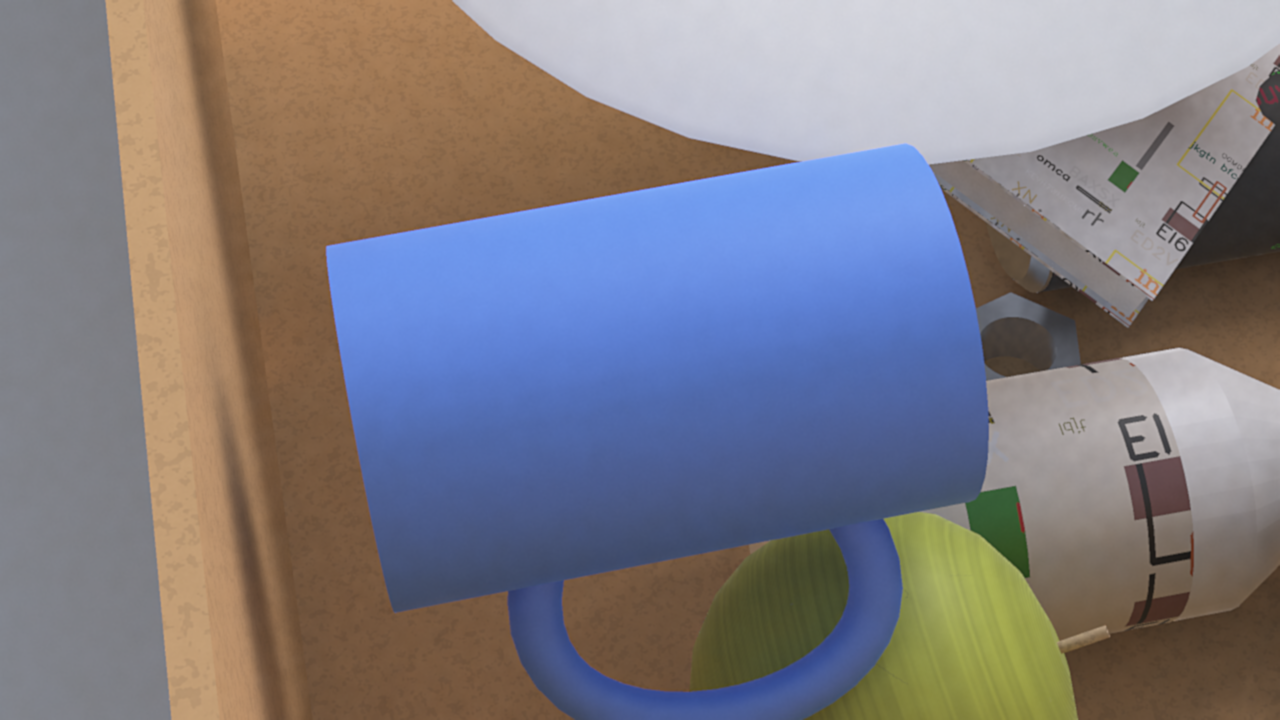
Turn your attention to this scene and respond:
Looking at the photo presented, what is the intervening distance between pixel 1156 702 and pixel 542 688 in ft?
0.63

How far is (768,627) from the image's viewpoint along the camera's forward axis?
0.43 metres

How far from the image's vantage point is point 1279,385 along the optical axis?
59.6 cm

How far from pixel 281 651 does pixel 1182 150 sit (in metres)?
0.27

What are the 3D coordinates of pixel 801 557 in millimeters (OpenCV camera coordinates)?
(32, 39, 443)

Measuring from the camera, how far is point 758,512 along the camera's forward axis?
15.34 inches

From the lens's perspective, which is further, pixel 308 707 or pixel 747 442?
pixel 308 707

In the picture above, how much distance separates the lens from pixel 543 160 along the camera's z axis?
64.7 cm

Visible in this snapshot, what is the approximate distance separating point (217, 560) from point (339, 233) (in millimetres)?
305

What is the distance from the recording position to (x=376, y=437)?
37.1cm

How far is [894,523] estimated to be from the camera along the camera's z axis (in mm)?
447

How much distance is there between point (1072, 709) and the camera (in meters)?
0.45

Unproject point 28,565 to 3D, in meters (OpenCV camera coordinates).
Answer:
(-0.155, 0.052, 0.567)

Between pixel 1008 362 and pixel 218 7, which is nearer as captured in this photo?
pixel 1008 362

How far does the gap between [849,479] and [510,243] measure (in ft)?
0.23

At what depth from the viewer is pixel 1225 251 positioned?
597 mm
